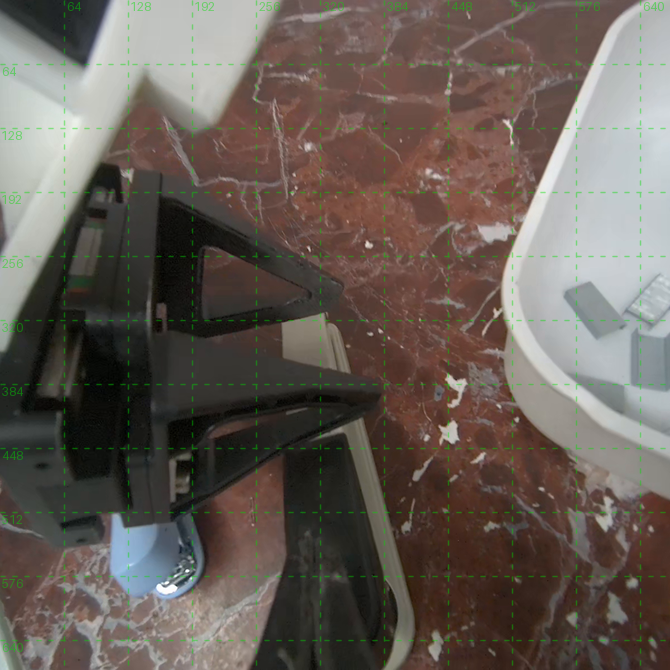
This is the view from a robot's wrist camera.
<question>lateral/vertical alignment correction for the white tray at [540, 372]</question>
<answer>3.1 in right and 0.9 in up.</answer>
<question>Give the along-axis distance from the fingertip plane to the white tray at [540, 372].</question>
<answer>1.7 in.</answer>
